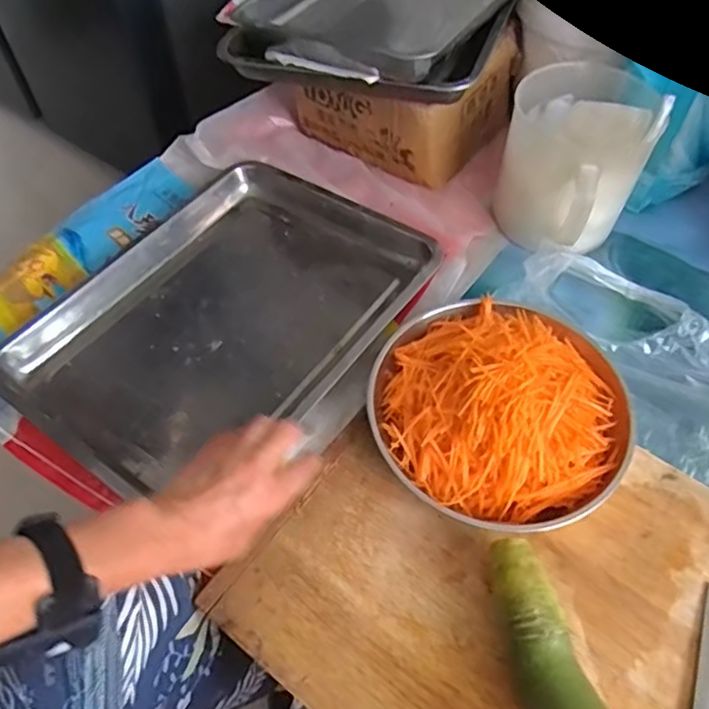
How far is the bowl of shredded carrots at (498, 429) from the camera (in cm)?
59.2
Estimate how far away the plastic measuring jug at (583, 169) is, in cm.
73.5
